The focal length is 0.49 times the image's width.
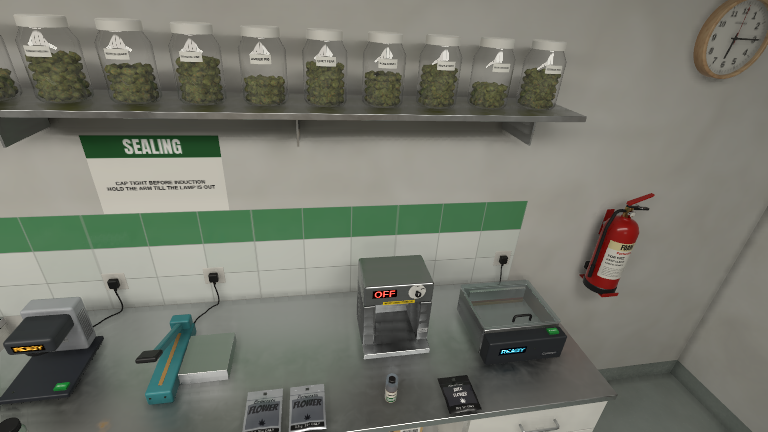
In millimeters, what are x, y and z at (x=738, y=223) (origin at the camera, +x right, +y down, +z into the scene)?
(1892, 40, 2068)

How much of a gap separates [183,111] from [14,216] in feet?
2.90

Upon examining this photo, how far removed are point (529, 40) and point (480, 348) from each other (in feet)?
3.84

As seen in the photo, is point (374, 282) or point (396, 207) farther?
point (396, 207)

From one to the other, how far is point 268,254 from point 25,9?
107.2 cm

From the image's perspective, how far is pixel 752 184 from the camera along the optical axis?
1951mm

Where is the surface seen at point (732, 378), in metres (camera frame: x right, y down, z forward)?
(2.022, 0.943, 2.248)

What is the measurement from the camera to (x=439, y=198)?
166.5 cm

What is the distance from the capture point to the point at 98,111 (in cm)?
102.5

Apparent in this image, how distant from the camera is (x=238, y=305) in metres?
1.70

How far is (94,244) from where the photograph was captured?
4.882 feet

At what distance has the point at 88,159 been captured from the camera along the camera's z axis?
133.9 centimetres

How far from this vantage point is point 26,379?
50.90 inches

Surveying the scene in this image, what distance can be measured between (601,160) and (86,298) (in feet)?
7.44

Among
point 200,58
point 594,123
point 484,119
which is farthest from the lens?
point 594,123

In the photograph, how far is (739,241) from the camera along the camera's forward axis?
2137 millimetres

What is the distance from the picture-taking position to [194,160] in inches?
55.27

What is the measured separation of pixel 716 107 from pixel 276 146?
6.176ft

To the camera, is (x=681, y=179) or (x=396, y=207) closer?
(x=396, y=207)

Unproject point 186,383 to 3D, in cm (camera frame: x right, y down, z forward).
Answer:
(-68.1, 57.8, 133.6)

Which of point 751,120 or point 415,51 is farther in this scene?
point 751,120

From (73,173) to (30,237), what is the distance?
32.8 centimetres

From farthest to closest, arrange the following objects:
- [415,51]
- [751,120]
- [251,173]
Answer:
[751,120] > [251,173] > [415,51]
